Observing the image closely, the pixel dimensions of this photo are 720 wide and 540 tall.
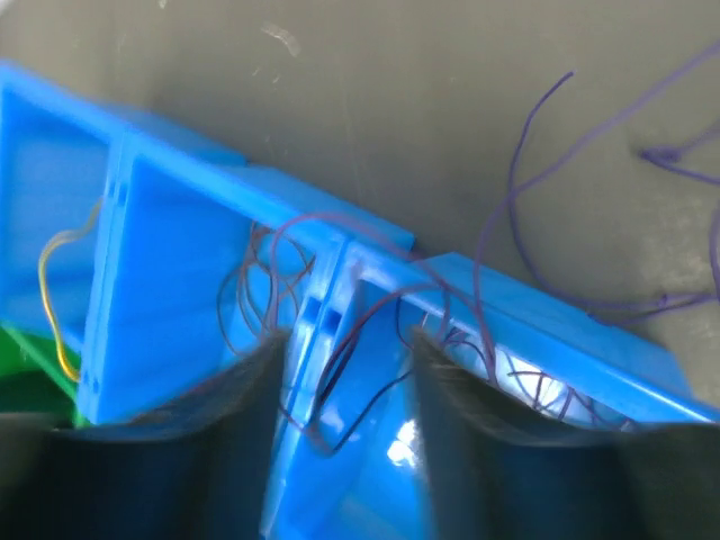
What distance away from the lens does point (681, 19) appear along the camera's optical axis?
203 mm

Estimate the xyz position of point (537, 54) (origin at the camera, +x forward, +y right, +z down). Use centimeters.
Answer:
(23.5, 9.5, -11.8)

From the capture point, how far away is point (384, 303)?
209 mm

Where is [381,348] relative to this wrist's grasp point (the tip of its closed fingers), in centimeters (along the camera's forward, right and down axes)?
(9.0, 1.6, 2.0)

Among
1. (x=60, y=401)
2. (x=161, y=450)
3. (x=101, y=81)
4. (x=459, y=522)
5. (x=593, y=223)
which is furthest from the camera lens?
(x=60, y=401)

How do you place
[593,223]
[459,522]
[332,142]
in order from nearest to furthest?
[459,522] → [593,223] → [332,142]

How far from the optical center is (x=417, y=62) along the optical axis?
0.878 feet

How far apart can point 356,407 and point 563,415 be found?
0.386 ft

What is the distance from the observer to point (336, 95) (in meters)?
0.298

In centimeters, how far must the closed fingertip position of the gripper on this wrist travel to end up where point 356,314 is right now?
4.4

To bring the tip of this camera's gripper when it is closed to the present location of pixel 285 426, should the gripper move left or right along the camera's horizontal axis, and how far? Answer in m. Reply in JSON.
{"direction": "left", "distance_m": 0.032}

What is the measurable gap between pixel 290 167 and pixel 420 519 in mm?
269

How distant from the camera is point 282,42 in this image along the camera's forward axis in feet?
1.031

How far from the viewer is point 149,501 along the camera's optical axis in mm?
54

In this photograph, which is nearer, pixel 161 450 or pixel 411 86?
pixel 161 450

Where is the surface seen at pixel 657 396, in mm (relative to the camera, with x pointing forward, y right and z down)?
(134, 92, 38)

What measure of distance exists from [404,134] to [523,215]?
0.294 feet

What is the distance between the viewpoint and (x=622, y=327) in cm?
23.2

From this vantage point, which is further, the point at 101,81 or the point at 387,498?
the point at 101,81

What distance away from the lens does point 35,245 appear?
1.196 ft

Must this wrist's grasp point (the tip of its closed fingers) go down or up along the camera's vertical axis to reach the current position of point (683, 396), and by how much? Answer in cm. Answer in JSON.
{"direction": "down", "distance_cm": 1.8}

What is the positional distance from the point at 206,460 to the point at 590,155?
23.4cm

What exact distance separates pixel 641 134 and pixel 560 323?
0.348 feet

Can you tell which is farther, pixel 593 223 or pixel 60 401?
pixel 60 401

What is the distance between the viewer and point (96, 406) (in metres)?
0.295

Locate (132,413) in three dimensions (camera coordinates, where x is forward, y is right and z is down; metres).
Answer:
(0.321, -0.167, 0.103)

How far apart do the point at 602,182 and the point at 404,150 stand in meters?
0.115
